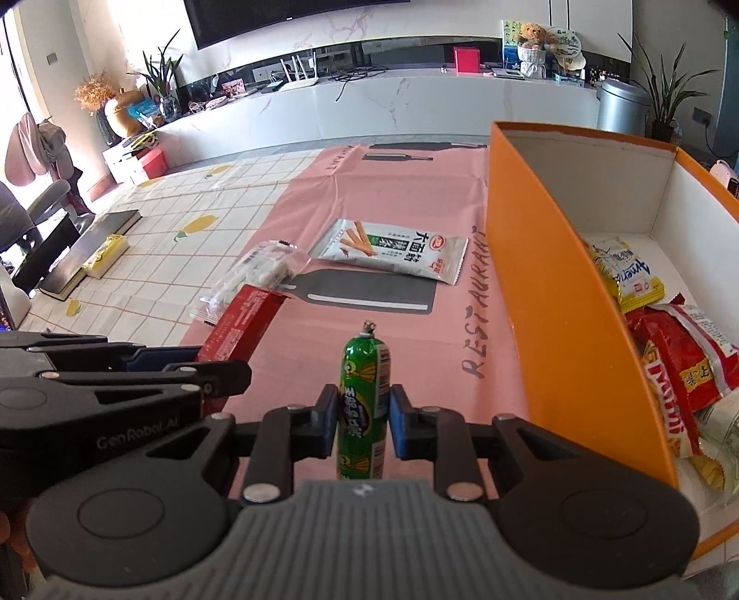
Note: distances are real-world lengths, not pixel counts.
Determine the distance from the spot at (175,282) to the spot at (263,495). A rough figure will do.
352 mm
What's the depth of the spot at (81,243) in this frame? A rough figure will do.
456 mm
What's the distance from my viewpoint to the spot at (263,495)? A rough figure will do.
55 mm
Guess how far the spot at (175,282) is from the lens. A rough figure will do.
343 mm
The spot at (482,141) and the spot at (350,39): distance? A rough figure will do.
872 mm
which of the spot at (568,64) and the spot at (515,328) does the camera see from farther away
The spot at (568,64)
